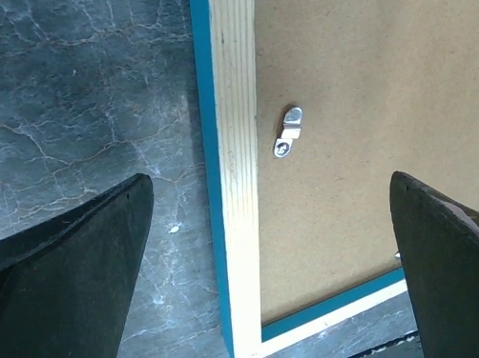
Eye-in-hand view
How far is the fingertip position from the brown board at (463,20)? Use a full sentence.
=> The Euclidean distance from the gripper fingertips to the brown board is 11.4 centimetres.
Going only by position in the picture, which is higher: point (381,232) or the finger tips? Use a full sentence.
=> In the picture, the finger tips appear higher than point (381,232).
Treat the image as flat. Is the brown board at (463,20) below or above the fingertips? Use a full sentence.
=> The brown board at (463,20) appears above the fingertips in the image.
